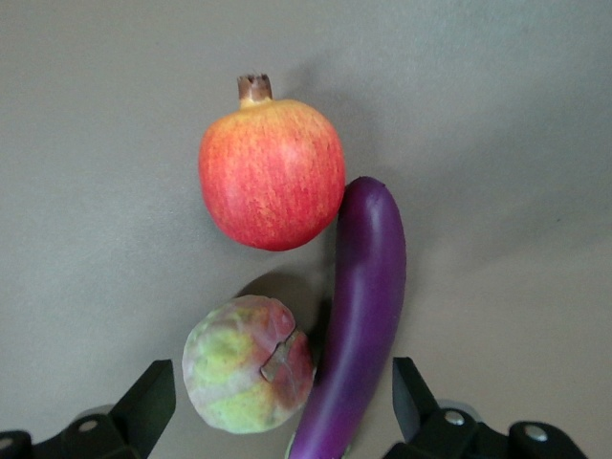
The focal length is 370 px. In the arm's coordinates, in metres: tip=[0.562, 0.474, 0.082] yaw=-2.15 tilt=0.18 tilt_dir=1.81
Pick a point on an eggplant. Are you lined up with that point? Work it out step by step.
Eggplant: pixel (365, 306)
Going straight down, the gripper lands at: (306, 291)
Offset right in the picture ≈ 0.038 m
Offset up in the picture ≈ 0.010 m (measured parallel to the ground, though from here the point appears below the landing spot)
Picture right, in the arm's axes = (cos(yaw), sin(yaw)) = (cos(-2.15), sin(-2.15)) = (-0.547, -0.837)
Picture up, in the arm's axes = (-sin(yaw), cos(yaw)) = (0.837, -0.547)
Move = offset right · picture right + offset up · picture up = 0.038 · (-0.547, -0.837) + 0.010 · (0.837, -0.547) = (-0.012, -0.037) m
New position = tip + move = (0.562, 0.474) + (-0.012, -0.037) = (0.550, 0.437) m
Distance to move = √((-0.012)² + (-0.037)²) = 0.039 m
Lined up (within 0.02 m)? 0.039 ≥ 0.02, so no
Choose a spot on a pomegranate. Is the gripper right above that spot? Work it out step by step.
Pomegranate: pixel (273, 172)
Going straight down, the gripper lands at: (306, 291)
Offset right in the picture ≈ -0.004 m
Offset up in the picture ≈ 0.085 m
Picture right, in the arm's axes = (cos(yaw), sin(yaw)) = (cos(-2.15), sin(-2.15)) = (-0.547, -0.837)
Picture up, in the arm's axes = (-sin(yaw), cos(yaw)) = (0.837, -0.547)
Move = offset right · picture right + offset up · picture up = -0.004 · (-0.547, -0.837) + 0.085 · (0.837, -0.547) = (0.073, -0.043) m
New position = tip + move = (0.562, 0.474) + (0.073, -0.043) = (0.635, 0.431) m
Distance to move = √(0.073² + (-0.043)²) = 0.085 m
Lined up (within 0.02 m)? 0.085 ≥ 0.02, so no
